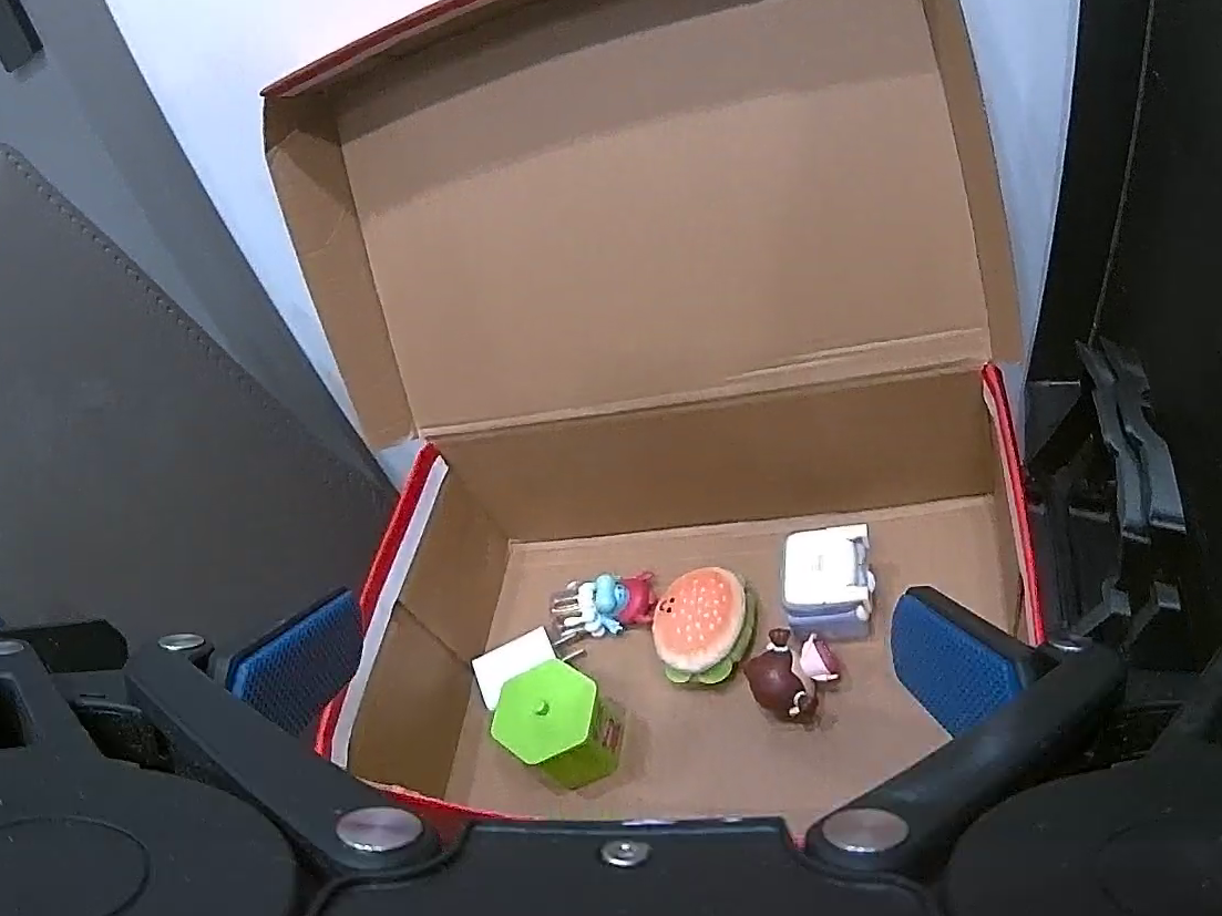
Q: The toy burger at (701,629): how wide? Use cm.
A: 5.1 centimeters
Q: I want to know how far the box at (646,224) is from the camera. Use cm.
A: 36.6 centimeters
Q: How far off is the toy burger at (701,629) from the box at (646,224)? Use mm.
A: 193 millimeters
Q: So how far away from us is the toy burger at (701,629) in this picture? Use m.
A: 0.386 meters
